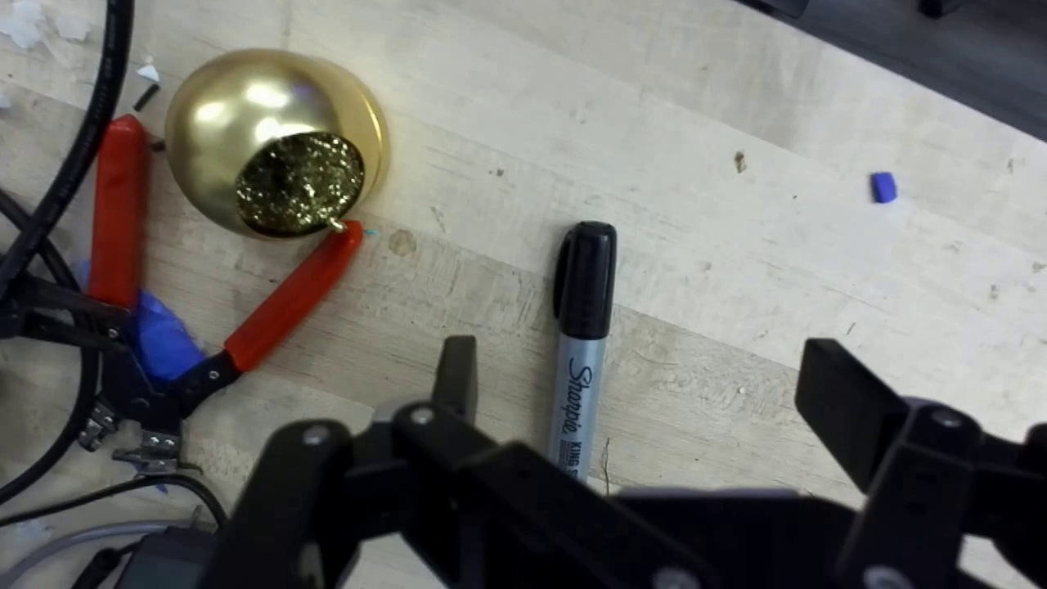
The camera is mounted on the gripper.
the marker at x=583, y=283 depth estimate (inches) = 10
the glossy gold domed tip cleaner at x=274, y=129 depth (inches) = 7
required jaw opening for the glossy gold domed tip cleaner at x=274, y=129 (inches) = 3
